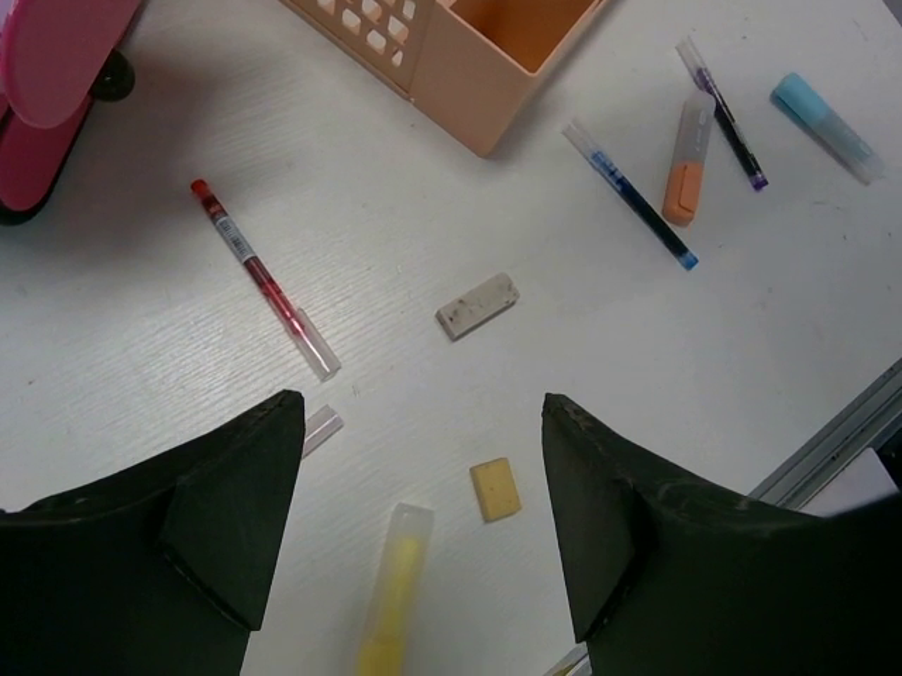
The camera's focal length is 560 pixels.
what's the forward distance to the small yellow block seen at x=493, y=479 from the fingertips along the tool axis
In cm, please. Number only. 6.5
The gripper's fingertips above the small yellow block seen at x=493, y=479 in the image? Yes.
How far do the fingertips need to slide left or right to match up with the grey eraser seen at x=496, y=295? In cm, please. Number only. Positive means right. 4.1
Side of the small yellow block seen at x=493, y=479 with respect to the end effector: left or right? right
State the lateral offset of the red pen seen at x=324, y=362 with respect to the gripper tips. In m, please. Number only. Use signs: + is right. -0.064
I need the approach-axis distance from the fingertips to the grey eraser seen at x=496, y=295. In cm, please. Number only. 17.1
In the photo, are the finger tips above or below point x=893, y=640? Above.
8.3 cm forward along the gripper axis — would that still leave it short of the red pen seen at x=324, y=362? Yes.
